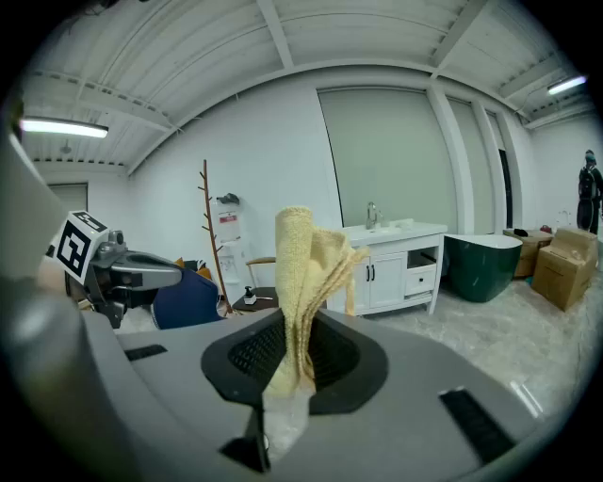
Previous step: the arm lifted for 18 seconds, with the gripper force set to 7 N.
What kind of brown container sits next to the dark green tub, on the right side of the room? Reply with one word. Box
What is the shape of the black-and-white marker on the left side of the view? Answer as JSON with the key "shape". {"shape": "square"}
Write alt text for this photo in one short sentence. A pale yellow cloth is held up in front of the camera in a white room with bathroom furniture.
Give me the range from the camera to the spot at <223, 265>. 142 cm
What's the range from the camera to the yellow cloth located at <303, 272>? 9 cm
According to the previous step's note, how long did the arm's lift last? 18 seconds
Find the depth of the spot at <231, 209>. 141 cm
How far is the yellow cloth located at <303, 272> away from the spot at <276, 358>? 6 cm
